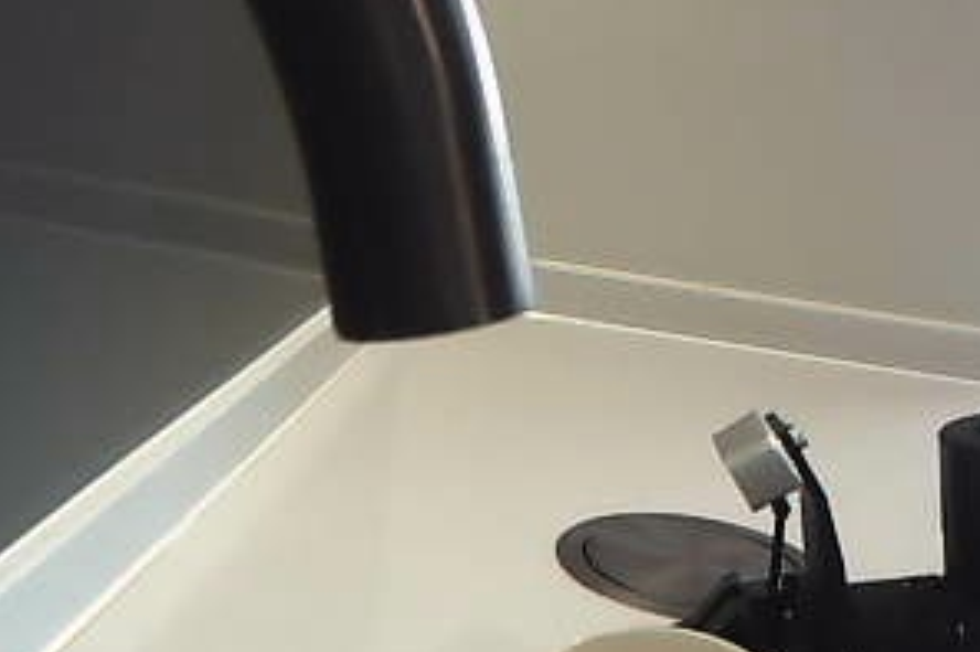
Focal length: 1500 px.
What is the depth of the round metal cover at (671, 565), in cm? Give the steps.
Physical span: about 12.4 cm
Edges: (564, 565), (766, 565)
Span in the image = 766 - 564 = 202 px
Distance from the camera = focal length * physical span / span in the image = 1500 * 12.4 / 202 = 92.1 cm
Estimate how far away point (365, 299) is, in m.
0.160
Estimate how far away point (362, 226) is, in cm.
15.8
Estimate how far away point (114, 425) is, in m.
0.764
